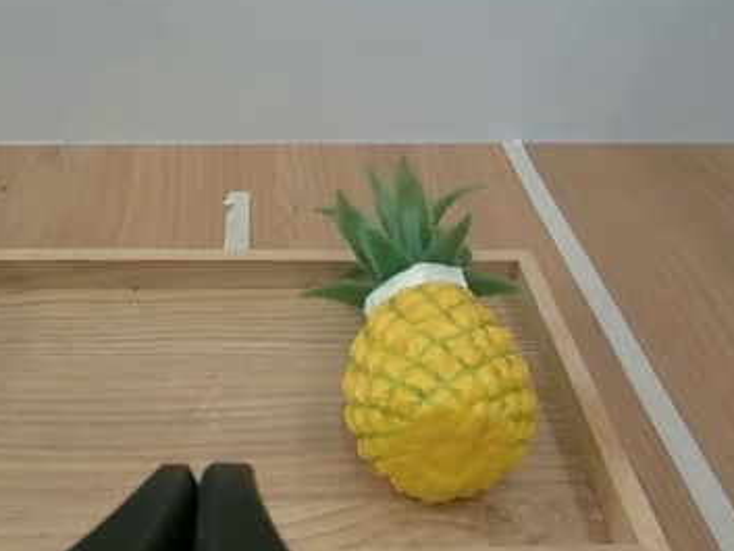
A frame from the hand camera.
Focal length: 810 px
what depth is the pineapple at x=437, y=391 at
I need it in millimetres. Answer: 232 mm
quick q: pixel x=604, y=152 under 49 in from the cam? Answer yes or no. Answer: yes
